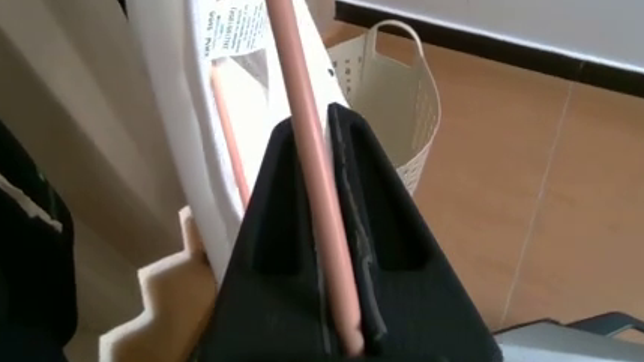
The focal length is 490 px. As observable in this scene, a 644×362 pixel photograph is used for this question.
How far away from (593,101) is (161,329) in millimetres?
1354

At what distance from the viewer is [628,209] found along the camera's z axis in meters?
1.288

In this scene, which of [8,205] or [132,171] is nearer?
[8,205]

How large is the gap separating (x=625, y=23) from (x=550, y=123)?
0.315 m

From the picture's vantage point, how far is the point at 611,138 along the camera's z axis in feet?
4.578

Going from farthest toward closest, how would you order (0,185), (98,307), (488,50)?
(488,50) > (98,307) > (0,185)

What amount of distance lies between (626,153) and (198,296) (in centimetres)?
119.2

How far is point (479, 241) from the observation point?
128.9cm

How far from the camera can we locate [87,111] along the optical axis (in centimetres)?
84.2

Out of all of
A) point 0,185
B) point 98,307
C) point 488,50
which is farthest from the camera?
point 488,50

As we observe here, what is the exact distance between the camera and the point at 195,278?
4.135ft

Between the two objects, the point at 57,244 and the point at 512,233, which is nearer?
the point at 57,244

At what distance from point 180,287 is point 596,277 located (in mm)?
1008

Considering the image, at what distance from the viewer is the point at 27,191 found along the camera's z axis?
0.465 metres

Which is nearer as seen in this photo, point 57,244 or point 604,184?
point 57,244

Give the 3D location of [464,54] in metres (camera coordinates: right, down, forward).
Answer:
(0.466, -0.417, 1.624)

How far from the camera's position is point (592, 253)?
48.92 inches

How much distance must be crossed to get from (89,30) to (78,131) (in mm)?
187

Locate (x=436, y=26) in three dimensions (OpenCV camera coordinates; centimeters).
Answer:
(36.0, -49.5, 155.8)

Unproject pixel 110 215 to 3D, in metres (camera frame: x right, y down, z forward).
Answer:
(-0.453, 0.074, 1.015)

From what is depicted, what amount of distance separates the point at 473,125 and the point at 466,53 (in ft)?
0.972

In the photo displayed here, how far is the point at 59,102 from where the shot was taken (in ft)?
2.566

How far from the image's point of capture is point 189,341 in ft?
3.864
